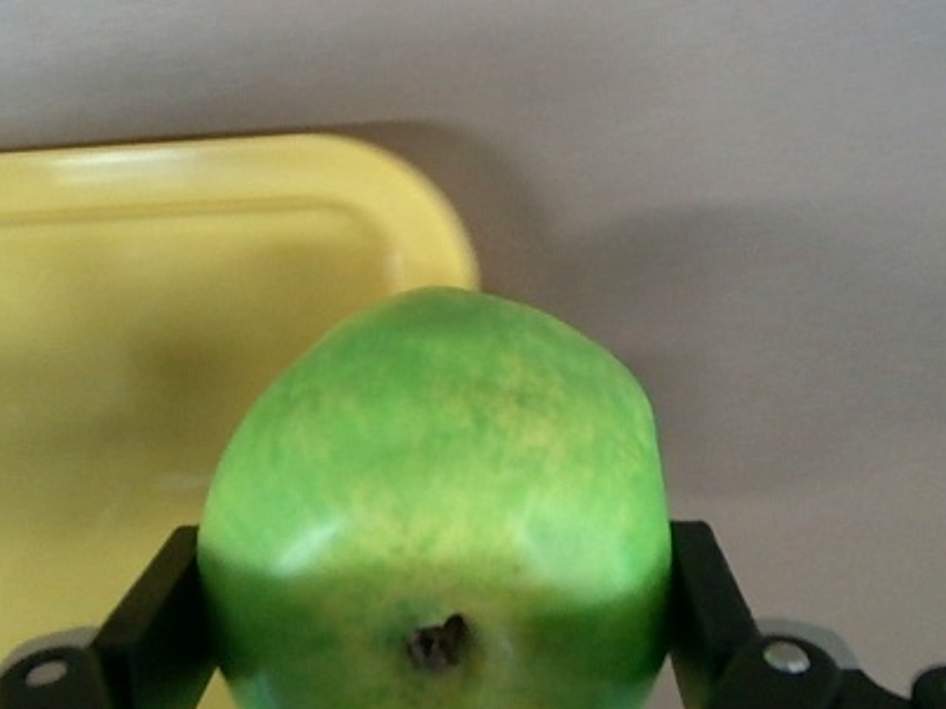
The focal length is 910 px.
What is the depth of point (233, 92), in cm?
23.4
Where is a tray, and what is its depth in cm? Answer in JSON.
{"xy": [10, 353], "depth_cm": 25.9}
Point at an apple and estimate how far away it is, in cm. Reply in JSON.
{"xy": [437, 517], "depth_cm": 12.6}
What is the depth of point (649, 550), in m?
0.14
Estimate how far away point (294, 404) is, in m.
0.14
